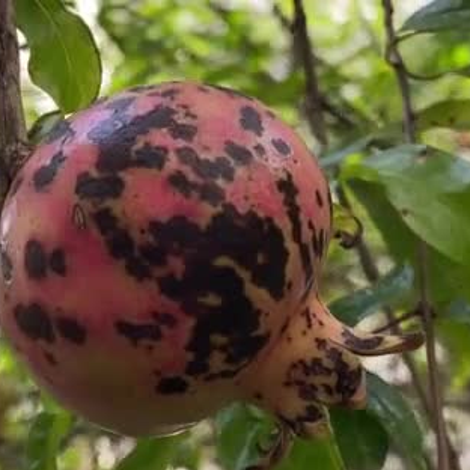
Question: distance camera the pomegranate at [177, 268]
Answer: It's roughly 36.3 centimeters from the lens.

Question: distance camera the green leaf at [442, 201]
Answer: It's roughly 48.8 centimeters from the lens.

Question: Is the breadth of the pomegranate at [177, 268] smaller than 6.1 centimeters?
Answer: no

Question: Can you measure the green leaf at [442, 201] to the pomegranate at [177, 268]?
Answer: Somewhere around 15.0 centimeters.

